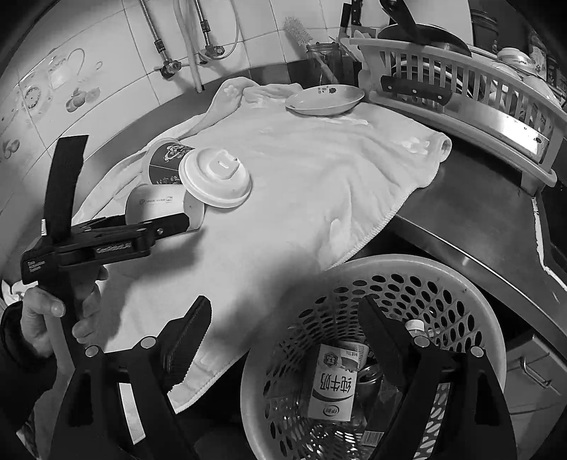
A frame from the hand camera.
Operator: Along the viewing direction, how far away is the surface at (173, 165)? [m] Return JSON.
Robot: {"value_m": 0.245}
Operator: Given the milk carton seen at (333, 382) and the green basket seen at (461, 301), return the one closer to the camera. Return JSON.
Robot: {"value": "green basket"}
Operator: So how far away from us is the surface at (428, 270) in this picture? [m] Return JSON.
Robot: {"value_m": 0.196}
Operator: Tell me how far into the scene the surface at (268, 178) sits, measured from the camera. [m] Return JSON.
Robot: {"value_m": 0.278}
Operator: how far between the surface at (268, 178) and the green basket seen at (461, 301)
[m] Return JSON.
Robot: {"value_m": 0.283}
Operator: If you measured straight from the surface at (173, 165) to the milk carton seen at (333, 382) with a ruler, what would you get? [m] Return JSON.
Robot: {"value_m": 0.351}
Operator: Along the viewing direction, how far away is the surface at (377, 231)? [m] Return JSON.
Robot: {"value_m": 0.221}
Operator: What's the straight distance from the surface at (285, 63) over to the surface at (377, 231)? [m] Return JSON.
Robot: {"value_m": 0.531}
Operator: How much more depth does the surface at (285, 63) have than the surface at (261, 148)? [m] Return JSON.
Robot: {"value_m": 0.109}
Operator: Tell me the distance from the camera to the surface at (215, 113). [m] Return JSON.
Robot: {"value_m": 0.494}
